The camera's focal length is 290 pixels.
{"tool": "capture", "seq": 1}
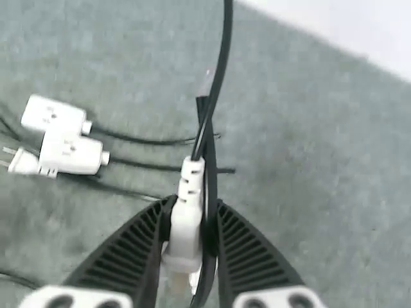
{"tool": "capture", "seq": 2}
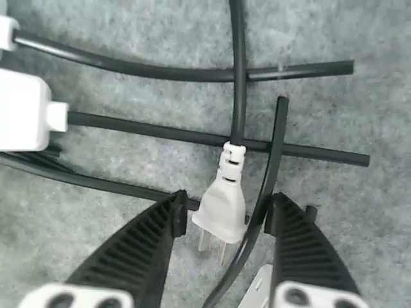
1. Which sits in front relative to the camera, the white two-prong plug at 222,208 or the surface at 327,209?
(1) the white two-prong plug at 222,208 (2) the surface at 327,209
1
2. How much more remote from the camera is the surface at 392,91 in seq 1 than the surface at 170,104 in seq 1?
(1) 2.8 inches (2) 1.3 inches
1
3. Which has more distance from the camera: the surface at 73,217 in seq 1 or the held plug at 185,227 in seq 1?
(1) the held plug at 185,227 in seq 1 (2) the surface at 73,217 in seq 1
2
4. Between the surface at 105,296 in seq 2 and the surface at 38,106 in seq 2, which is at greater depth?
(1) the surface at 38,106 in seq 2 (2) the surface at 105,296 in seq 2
1
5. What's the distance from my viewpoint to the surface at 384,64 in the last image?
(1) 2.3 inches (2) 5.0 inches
2
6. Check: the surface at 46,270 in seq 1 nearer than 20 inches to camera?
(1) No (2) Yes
2
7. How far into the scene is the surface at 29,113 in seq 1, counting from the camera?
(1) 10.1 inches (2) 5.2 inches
1
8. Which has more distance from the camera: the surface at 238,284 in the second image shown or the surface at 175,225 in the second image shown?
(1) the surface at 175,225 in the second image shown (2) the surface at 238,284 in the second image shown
2
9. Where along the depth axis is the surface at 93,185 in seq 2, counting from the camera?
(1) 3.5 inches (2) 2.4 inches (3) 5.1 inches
3
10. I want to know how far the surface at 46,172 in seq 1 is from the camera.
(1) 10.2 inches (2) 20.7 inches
1
